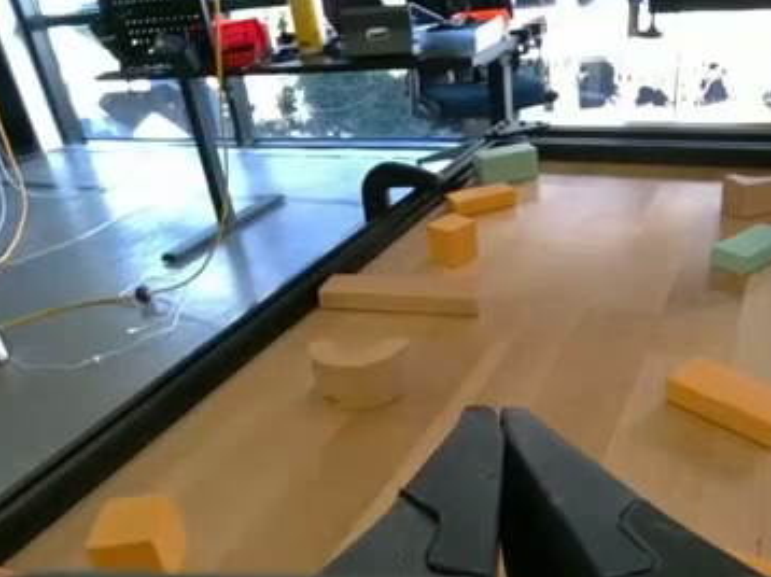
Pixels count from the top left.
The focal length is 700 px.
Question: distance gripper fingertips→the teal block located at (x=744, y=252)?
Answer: approx. 44.9 cm

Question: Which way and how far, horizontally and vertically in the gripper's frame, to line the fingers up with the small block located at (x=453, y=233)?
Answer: 0.5 cm right, 6.6 cm down

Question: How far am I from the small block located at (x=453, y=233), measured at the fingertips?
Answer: approx. 45.0 cm

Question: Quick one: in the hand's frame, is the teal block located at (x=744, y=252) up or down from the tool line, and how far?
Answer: 6.7 cm down

